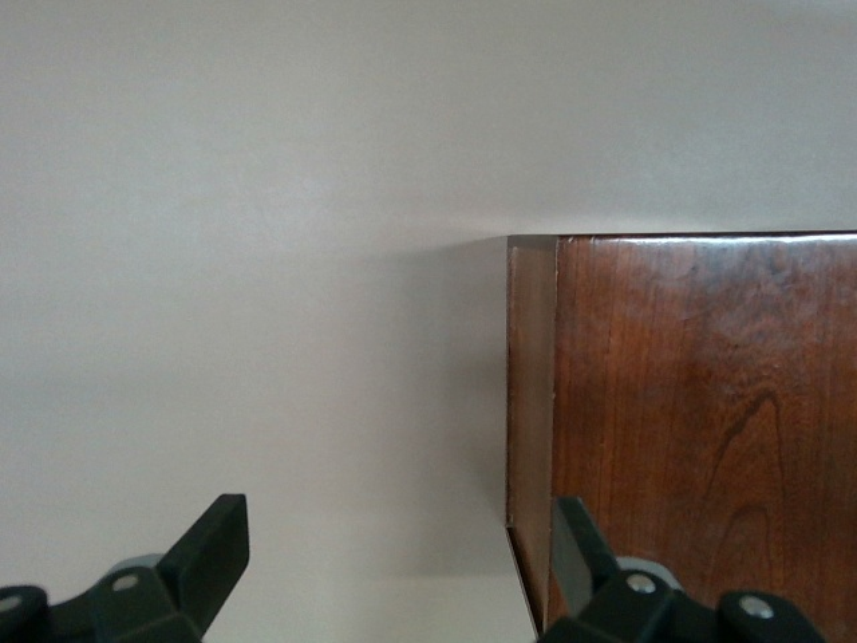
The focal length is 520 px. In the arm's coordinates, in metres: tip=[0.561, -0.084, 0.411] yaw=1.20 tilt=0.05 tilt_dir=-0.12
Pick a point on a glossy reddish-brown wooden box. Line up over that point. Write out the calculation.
Glossy reddish-brown wooden box: pixel (683, 367)
Where the gripper would land: (419, 332)
Offset right in the image ≈ 0.194 m
Offset up in the image ≈ 0.001 m
Image right, in the arm's axes = (cos(yaw), sin(yaw)) = (cos(1.20), sin(1.20)) = (0.362, 0.932)
Image up, in the arm's axes = (-sin(yaw), cos(yaw)) = (-0.932, 0.362)
Move = offset right × image right + offset up × image up = 0.194 × (0.362, 0.932) + 0.001 × (-0.932, 0.362) = (0.069, 0.181) m
Target = tip + move = (0.561, -0.084) + (0.069, 0.181) = (0.630, 0.097) m
Distance to move = √(0.069² + 0.181²) = 0.194 m
Already lined up (within 0.02 m)? 0.194 ≥ 0.02, so no
